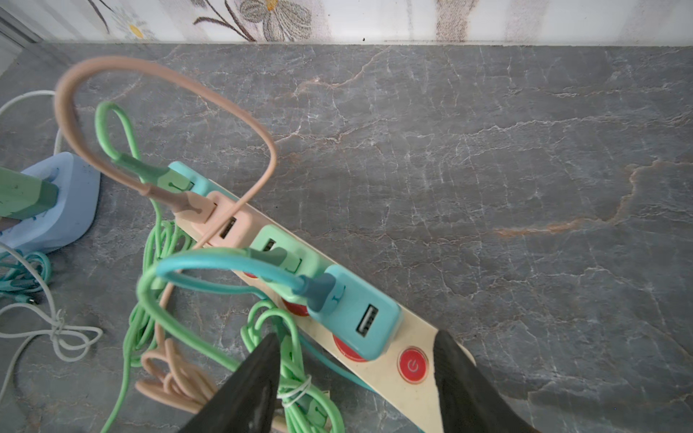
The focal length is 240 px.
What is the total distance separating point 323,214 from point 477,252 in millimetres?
124

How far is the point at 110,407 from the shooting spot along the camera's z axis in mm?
197

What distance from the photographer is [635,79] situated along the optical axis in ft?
0.639

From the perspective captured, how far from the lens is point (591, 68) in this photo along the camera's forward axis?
206 mm

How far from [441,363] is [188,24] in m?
0.495

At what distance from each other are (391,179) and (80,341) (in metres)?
0.316

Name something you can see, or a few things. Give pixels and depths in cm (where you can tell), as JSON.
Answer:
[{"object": "teal lead", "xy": [210, 262]}, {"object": "teal adapter", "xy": [360, 310], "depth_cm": 10.8}]

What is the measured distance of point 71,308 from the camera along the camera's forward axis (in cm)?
23.7

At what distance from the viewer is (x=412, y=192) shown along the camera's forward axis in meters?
0.203

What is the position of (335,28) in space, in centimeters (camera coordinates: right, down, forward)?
(-1.9, -20.7, 29.7)

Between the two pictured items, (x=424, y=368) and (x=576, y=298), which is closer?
(x=424, y=368)

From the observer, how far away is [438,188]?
200 mm

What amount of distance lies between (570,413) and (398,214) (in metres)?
0.149

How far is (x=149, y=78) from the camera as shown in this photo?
0.344 meters

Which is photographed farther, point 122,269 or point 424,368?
point 122,269

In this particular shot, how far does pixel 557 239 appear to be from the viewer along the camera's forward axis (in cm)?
16.9

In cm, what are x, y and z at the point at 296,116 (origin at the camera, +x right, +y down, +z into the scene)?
(-5.9, -9.4, 26.0)

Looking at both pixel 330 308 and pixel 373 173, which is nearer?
pixel 330 308
